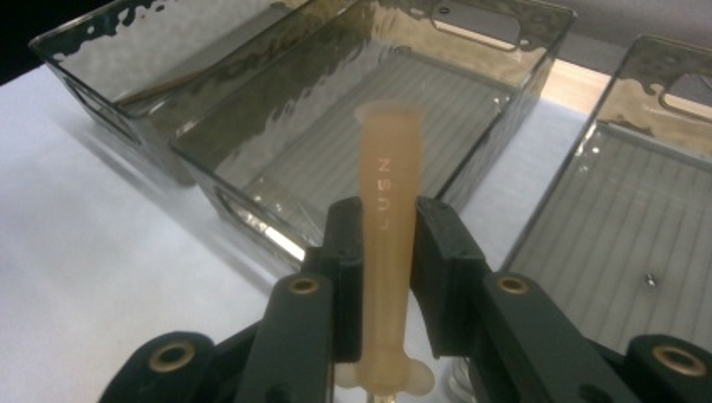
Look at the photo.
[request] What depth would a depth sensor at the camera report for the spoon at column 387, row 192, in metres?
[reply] 0.082
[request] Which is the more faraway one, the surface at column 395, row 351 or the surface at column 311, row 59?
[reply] surface at column 311, row 59
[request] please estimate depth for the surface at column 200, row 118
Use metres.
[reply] 0.228
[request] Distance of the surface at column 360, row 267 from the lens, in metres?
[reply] 0.069
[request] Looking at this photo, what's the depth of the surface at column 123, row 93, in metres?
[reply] 0.360
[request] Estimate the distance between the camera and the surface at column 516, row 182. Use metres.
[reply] 0.274
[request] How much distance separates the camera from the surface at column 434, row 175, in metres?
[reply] 0.281
